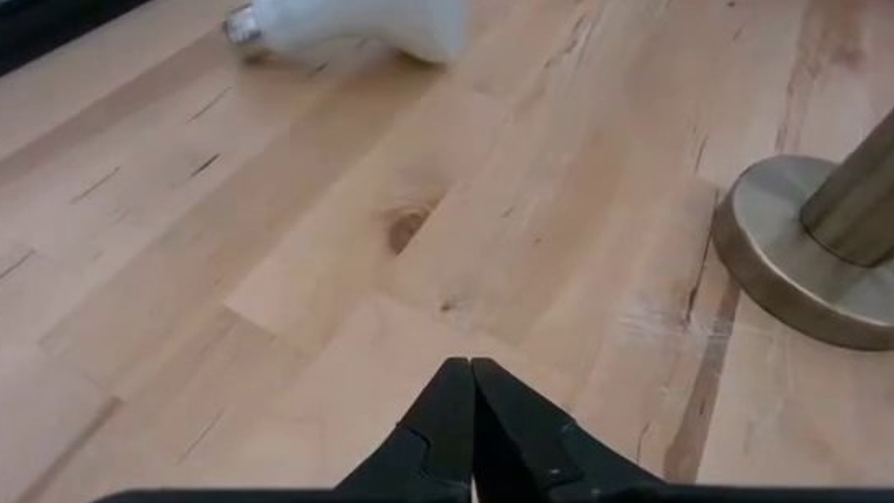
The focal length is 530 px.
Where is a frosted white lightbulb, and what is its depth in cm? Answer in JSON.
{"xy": [280, 22], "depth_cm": 27.6}
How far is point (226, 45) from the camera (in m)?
0.299
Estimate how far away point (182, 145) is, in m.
0.248
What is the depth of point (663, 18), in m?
0.359
